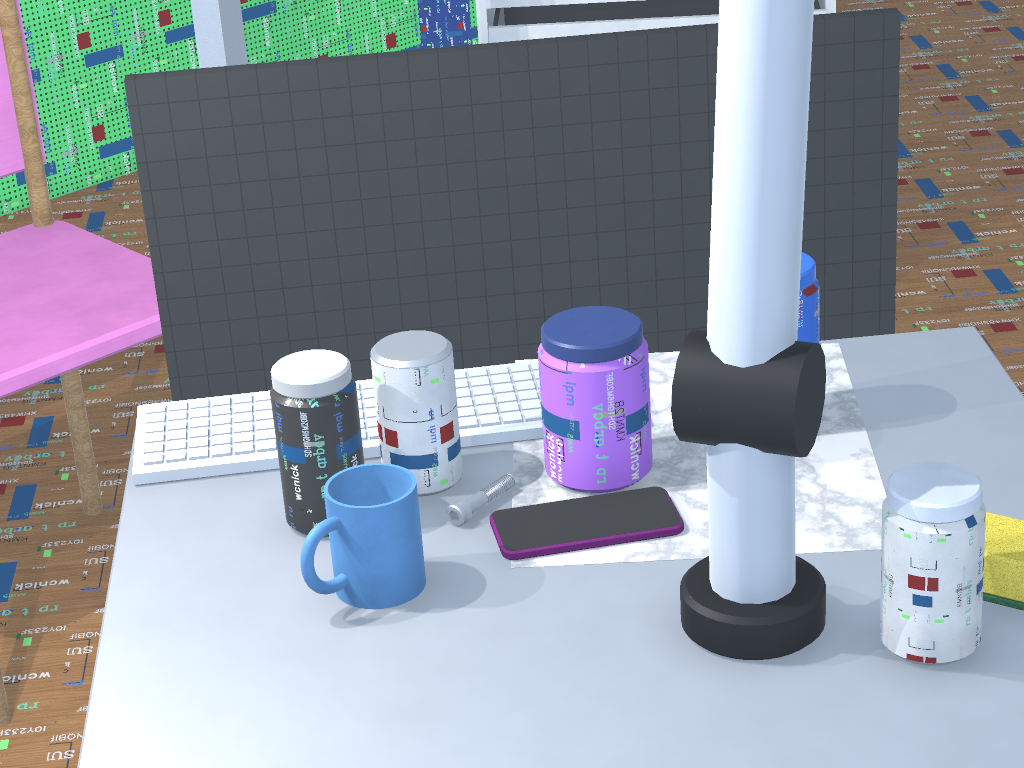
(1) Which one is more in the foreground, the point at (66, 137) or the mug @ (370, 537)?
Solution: mug @ (370, 537)
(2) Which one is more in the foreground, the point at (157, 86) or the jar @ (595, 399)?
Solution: jar @ (595, 399)
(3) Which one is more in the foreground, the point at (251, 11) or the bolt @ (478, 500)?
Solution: bolt @ (478, 500)
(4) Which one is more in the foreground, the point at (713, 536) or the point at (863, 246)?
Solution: point at (713, 536)
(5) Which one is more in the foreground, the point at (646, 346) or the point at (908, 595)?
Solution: point at (908, 595)
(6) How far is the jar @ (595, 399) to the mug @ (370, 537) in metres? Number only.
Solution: 0.2
